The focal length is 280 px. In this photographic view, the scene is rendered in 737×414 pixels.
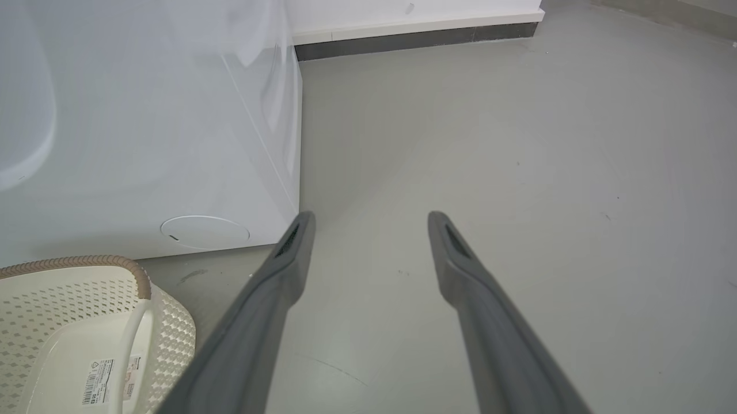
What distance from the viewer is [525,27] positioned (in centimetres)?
81.2

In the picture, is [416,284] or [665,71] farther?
[665,71]

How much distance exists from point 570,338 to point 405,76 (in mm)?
676

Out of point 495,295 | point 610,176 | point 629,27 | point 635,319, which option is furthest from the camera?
point 629,27

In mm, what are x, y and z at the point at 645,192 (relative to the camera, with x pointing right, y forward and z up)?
(530, 523, 20)

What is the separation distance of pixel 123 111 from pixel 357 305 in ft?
1.20

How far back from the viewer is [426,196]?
1.781 feet

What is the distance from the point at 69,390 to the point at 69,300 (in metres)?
0.13

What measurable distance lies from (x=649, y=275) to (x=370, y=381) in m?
0.47

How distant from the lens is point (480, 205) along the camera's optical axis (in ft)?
1.73

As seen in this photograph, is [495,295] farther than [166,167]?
No

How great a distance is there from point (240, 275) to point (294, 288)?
436 mm

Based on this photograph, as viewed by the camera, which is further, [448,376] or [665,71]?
[665,71]

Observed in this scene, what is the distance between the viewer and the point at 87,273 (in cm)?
34.0

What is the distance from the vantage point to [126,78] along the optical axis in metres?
0.21

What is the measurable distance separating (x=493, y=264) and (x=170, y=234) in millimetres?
494

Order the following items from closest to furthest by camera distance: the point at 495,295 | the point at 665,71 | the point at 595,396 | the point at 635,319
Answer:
the point at 495,295
the point at 595,396
the point at 635,319
the point at 665,71

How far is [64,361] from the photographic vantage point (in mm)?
398

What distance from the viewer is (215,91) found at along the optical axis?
24.0 centimetres

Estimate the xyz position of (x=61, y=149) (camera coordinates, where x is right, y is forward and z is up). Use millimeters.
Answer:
(-285, 252, 50)

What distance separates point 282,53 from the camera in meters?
0.55

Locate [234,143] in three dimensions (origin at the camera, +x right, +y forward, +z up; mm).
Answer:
(-130, 278, 59)

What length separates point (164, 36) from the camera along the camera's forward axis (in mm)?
189
